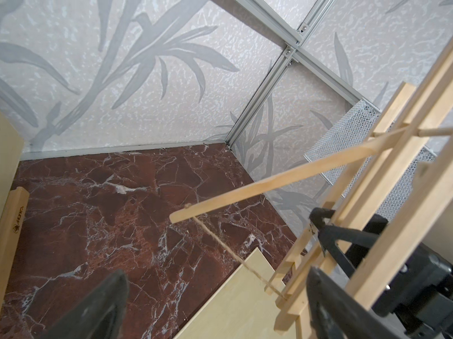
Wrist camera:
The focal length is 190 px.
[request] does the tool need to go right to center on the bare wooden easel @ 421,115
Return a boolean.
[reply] true
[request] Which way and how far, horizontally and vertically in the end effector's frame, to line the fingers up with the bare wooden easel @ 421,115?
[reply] 16.6 cm right, then 5.5 cm up
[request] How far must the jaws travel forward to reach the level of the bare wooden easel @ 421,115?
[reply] 9.4 cm
